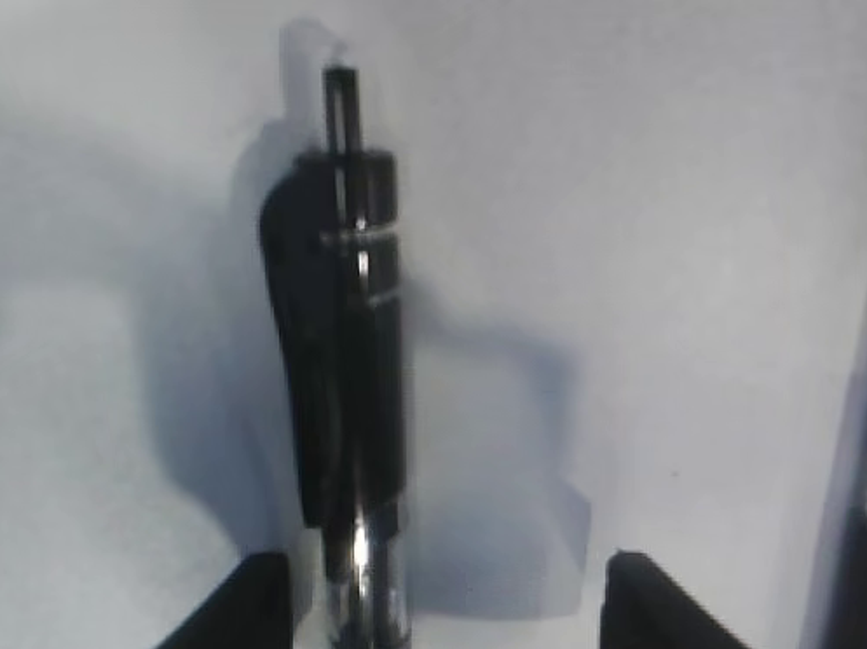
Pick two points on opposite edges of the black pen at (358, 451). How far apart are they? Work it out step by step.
Actual span ≈ 1.4 cm
Edges: (296, 454), (407, 449)
Span in the image = sqrt((407 - 296)^2 + (454 - 449)^2) = 111 px
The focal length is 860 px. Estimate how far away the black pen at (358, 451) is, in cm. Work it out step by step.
Depth = focal length * actual span / span in the image = 860 * 1.4 / 111 = 10.8 cm
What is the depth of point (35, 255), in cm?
10.1
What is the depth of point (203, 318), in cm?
10.7
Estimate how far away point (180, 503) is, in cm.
11.6
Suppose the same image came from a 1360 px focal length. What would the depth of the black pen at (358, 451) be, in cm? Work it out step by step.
Depth = focal length * actual span / span in the image = 1360 * 1.4 / 111 = 17.2 cm
